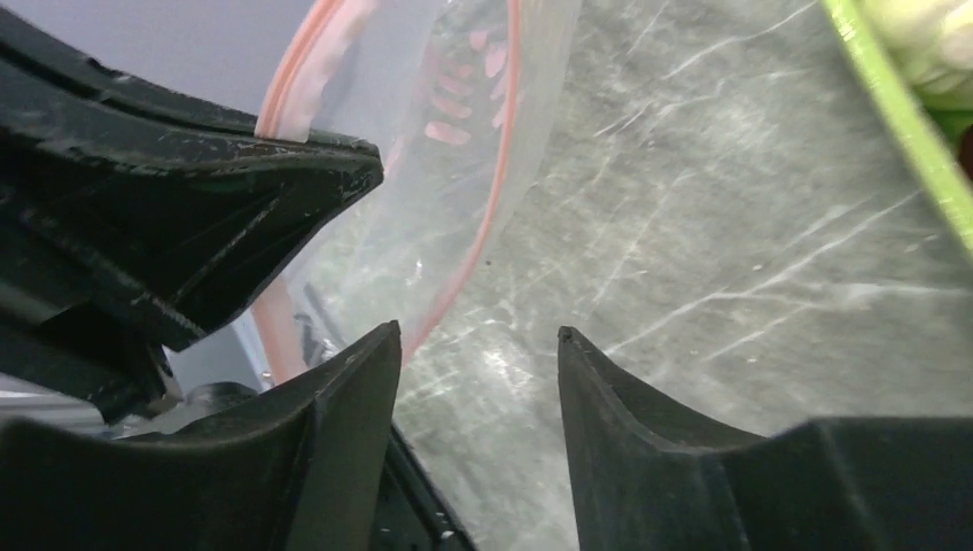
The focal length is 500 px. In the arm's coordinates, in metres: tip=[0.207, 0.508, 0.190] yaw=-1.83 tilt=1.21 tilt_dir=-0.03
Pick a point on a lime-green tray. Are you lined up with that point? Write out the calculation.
Lime-green tray: at (924, 146)
Going straight down, the gripper lands at: (641, 373)
Error right in the picture ≈ 0.132 m
Error up in the picture ≈ 0.071 m
Picture right, in the arm's axes = (cos(yaw), sin(yaw)) = (cos(-1.83), sin(-1.83)) = (-0.256, -0.967)
Picture up, in the arm's axes = (-sin(yaw), cos(yaw)) = (0.967, -0.256)
Move = error right * picture right + error up * picture up = 0.132 * (-0.256, -0.967) + 0.071 * (0.967, -0.256) = (0.035, -0.146) m
Goal = tip + move = (0.207, 0.508) + (0.035, -0.146) = (0.242, 0.362) m
Length of the move = sqrt(0.035^2 + (-0.146)^2) = 0.150 m
Lined up (within 0.02 m)? 0.150 >= 0.02, so no
